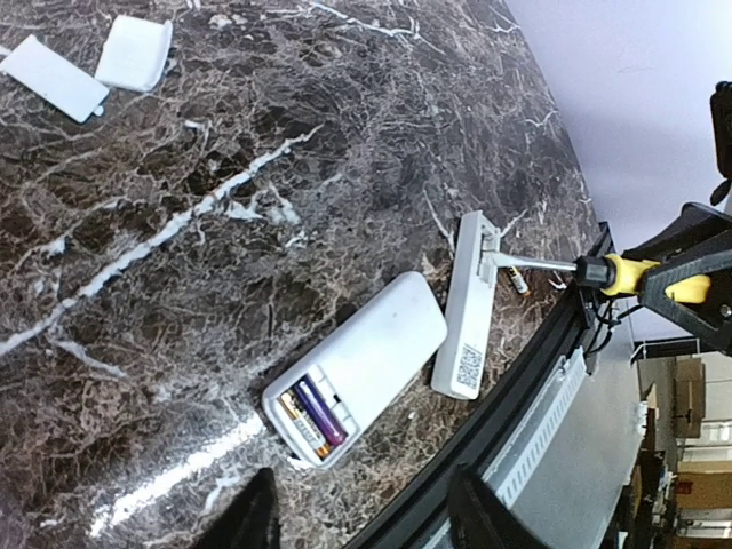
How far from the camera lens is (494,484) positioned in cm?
29.8

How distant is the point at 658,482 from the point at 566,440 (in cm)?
330.0

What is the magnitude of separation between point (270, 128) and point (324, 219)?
6.3 centimetres

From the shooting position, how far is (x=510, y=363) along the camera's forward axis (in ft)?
1.127

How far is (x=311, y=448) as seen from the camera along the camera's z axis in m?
0.185

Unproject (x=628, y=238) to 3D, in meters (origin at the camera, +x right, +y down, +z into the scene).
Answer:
(0.551, -0.076, 0.661)

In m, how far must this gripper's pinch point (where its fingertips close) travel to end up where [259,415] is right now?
0.109

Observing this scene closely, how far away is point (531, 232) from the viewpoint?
41.3cm

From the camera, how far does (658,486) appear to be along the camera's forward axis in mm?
2250

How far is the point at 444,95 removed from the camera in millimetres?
345

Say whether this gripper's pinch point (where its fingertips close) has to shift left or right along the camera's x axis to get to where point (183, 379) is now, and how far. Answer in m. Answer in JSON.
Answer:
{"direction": "left", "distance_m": 0.083}

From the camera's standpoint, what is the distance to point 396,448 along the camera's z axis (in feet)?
0.786

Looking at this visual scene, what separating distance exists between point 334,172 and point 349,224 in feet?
0.115

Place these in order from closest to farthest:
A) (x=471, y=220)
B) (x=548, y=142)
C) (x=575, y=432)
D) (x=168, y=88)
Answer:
1. (x=168, y=88)
2. (x=471, y=220)
3. (x=575, y=432)
4. (x=548, y=142)

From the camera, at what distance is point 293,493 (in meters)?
0.189

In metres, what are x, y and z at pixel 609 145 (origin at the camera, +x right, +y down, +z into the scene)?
(0.482, -0.247, 0.613)

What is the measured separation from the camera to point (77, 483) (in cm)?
12.4

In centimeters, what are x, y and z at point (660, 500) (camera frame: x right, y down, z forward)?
(261.9, 193.2, 227.4)

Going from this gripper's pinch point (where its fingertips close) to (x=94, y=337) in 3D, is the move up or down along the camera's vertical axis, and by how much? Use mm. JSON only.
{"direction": "up", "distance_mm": 27}

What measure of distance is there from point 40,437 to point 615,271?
0.861ft

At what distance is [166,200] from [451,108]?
283 millimetres

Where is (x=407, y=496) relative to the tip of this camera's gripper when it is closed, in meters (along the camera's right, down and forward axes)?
(0.033, 0.098, 0.147)

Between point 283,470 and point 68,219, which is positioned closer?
point 68,219

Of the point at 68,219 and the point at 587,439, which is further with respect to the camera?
the point at 587,439

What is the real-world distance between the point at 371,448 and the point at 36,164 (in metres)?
0.241

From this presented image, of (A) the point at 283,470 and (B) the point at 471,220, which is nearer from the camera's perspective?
(A) the point at 283,470

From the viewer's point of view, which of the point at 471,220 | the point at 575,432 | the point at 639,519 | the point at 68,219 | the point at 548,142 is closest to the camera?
the point at 68,219
